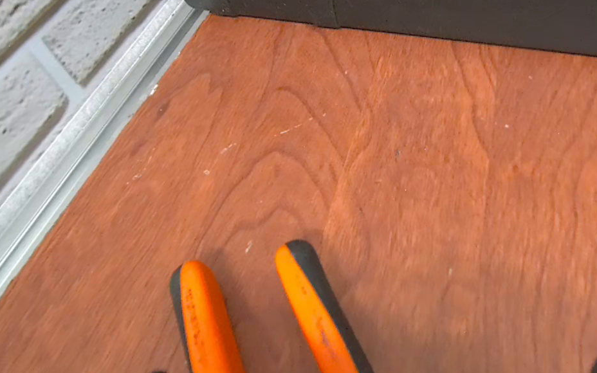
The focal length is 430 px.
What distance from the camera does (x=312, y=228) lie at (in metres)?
0.205

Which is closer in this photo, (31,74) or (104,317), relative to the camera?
(104,317)

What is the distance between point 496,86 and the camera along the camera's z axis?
0.713 ft

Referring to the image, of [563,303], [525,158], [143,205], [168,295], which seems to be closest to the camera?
[563,303]

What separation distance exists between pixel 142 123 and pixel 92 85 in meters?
0.073

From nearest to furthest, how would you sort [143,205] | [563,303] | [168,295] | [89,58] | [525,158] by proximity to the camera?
[563,303]
[525,158]
[168,295]
[143,205]
[89,58]

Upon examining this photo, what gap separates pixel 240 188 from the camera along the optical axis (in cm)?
23.2

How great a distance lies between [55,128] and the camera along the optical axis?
1.058 feet

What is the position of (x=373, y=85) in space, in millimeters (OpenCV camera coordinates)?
(44, -55, 244)

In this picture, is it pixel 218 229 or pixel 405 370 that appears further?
pixel 218 229

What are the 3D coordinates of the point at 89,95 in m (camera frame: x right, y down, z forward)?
(-0.137, -0.061, 0.327)

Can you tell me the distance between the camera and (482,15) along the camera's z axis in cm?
20.7

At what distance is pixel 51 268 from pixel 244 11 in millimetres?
169

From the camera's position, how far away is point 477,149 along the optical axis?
0.201 meters

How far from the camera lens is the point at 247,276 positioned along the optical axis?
0.665 feet

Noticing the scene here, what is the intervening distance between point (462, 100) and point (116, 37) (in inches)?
9.92

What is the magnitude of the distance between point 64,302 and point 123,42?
0.608ft

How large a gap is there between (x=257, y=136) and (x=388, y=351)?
130 millimetres

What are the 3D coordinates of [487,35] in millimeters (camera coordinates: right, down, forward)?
(105, -78, 218)

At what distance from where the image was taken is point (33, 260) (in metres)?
0.253

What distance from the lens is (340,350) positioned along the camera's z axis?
15.1 centimetres

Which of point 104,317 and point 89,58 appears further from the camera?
point 89,58
